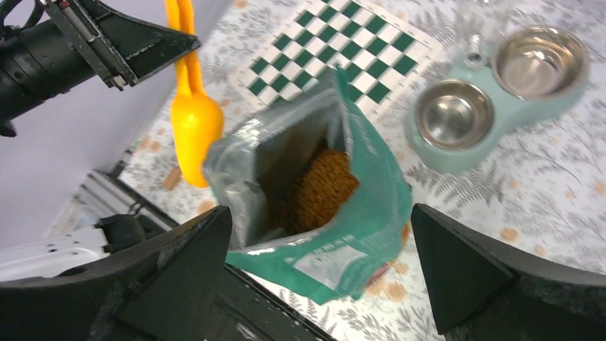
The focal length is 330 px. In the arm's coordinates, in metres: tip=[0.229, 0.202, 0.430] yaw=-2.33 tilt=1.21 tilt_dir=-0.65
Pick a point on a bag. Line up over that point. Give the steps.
Bag: pixel (322, 262)
Going straight down, the gripper lands at: (369, 241)
Error right in the picture ≈ -0.047 m
Error up in the picture ≈ -0.016 m
Picture right, in the arm's axes = (cos(yaw), sin(yaw)) = (cos(-2.33), sin(-2.33)) = (-0.688, -0.725)
Picture up, in the arm's axes = (-sin(yaw), cos(yaw)) = (0.725, -0.688)
Move = error right × picture right + error up × picture up = -0.047 × (-0.688, -0.725) + (-0.016) × (0.725, -0.688) = (0.021, 0.045) m
Goal = tip + move = (0.229, 0.202) + (0.021, 0.045) = (0.250, 0.247) m
Distance to move = √(0.021² + 0.045²) = 0.050 m
Lined up already (within 0.02 m)? 0.050 ≥ 0.02, so no
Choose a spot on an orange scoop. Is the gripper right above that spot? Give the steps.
Orange scoop: pixel (196, 110)
Going straight down, the gripper lands at: (369, 241)
Error right in the picture ≈ -0.188 m
Error up in the picture ≈ 0.151 m
Picture right, in the arm's axes = (cos(yaw), sin(yaw)) = (cos(-2.33), sin(-2.33)) = (-0.688, -0.725)
Picture up, in the arm's axes = (-sin(yaw), cos(yaw)) = (0.725, -0.688)
Move = error right × picture right + error up × picture up = -0.188 × (-0.688, -0.725) + 0.151 × (0.725, -0.688) = (0.239, 0.032) m
Goal = tip + move = (0.229, 0.202) + (0.239, 0.032) = (0.468, 0.234) m
Distance to move = √(0.239² + 0.032²) = 0.241 m
Lined up (within 0.02 m)? 0.241 ≥ 0.02, so no
